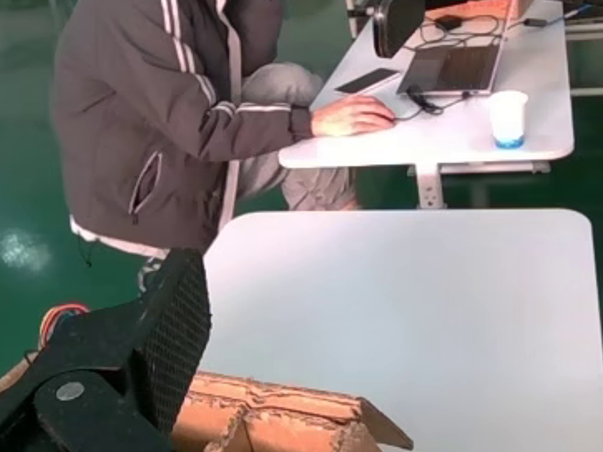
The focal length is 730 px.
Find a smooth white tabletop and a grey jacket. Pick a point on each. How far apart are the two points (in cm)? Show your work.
Smooth white tabletop: at (424, 328), depth ≈ 90.5 cm
Grey jacket: at (173, 47), depth ≈ 142.1 cm
Offset across the image ≈ 67.9 cm
Depth offset = 142.1 − 90.5 = 51.6 cm
Total distance = √(offset across the image² + depth offset²) = √(67.9² + 51.6²) = 85.3 cm
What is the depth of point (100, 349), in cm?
11.7
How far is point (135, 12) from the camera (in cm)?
140.6
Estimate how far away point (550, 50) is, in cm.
171.7
